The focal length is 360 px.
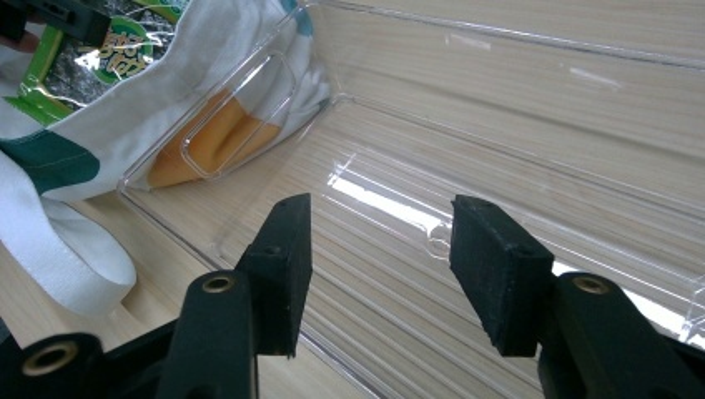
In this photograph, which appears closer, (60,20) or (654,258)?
(654,258)

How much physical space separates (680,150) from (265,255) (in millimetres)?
230

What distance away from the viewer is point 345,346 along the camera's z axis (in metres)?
0.182

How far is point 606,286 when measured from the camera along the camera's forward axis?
0.224 feet

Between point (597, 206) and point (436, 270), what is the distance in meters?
0.090

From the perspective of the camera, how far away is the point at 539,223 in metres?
0.190

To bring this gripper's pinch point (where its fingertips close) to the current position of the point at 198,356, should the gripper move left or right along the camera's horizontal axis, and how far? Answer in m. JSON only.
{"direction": "left", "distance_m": 0.032}

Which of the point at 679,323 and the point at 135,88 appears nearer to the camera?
the point at 679,323

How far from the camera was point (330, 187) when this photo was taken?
0.237m

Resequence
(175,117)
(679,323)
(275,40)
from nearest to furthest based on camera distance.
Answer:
(679,323)
(175,117)
(275,40)

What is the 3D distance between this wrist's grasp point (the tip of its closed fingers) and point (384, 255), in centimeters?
9.4

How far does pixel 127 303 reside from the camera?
0.230m

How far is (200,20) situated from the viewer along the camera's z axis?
0.190 m

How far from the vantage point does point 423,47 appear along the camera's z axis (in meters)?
0.285

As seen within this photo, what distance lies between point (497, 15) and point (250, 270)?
0.295 metres

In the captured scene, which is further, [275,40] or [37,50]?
[37,50]

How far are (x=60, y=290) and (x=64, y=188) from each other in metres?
0.090

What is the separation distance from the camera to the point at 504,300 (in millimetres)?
73

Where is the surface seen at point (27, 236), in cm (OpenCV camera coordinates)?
(-17.0, 1.9, 18.8)

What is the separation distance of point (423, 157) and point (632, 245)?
4.65 inches

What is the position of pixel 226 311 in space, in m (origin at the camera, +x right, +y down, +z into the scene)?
(-0.022, 0.020, 0.063)

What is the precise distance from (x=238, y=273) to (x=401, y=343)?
0.126 m

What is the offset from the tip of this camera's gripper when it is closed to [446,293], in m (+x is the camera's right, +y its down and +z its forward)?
(0.040, 0.039, 0.071)

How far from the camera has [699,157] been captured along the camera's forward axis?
0.188m

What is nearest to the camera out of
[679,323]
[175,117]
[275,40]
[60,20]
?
[679,323]

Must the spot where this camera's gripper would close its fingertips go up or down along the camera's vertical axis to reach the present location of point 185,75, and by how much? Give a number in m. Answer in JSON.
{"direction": "up", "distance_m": 0.073}

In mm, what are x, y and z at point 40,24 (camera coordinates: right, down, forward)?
(-235, -134, 273)
